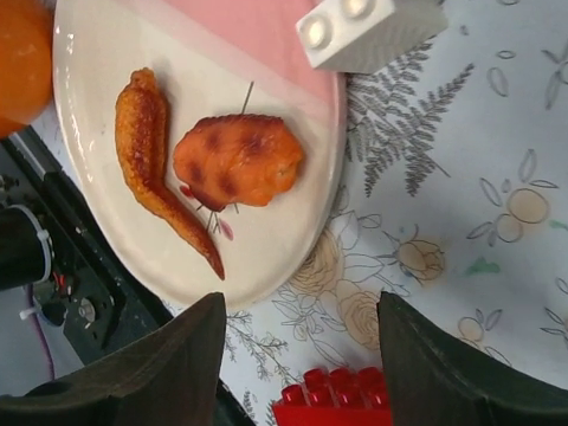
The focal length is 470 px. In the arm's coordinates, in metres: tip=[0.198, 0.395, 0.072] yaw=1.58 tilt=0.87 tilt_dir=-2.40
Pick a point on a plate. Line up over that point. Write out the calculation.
Plate: pixel (204, 19)
Going straight down, the gripper lands at: (384, 262)
Offset right in the image ≈ -0.091 m
Offset up in the image ≈ 0.100 m
Image right, in the arm's axes = (cos(yaw), sin(yaw)) = (cos(1.58), sin(1.58)) = (-0.009, 1.000)
Image up, in the arm's axes = (-sin(yaw), cos(yaw)) = (-1.000, -0.009)
Move = offset right × image right + offset up × image up = -0.091 × (-0.009, 1.000) + 0.100 × (-1.000, -0.009) = (-0.099, -0.092) m
New position = tip + move = (0.198, 0.395) + (-0.099, -0.092) = (0.099, 0.303) m
Length of the move = √((-0.099)² + (-0.092)²) = 0.135 m
Lined up before moving (within 0.02 m)? 0.135 ≥ 0.02, so no
